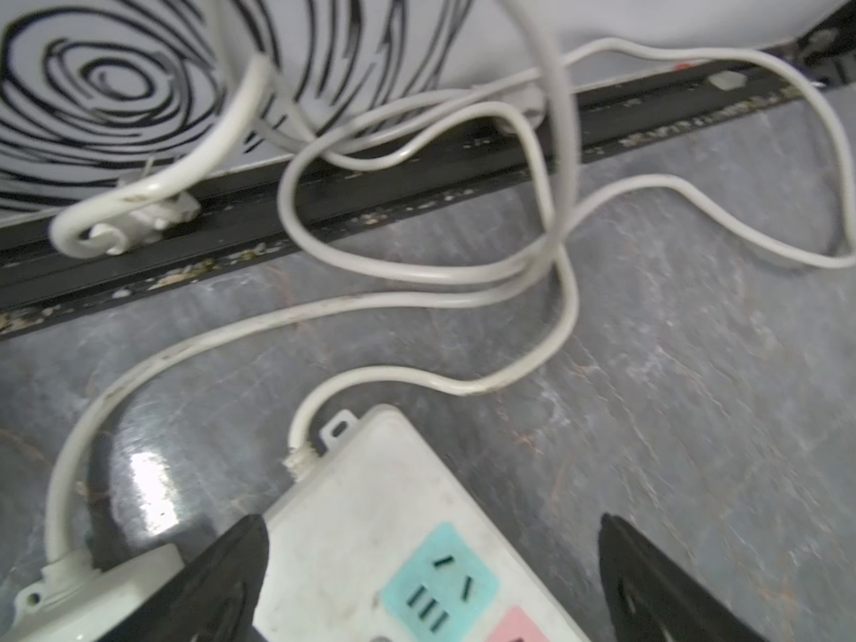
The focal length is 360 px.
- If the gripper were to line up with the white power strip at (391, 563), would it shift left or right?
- left
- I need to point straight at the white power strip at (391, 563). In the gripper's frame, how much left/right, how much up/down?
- 15 mm left, 45 mm down
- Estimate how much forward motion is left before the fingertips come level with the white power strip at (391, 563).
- roughly 18 mm
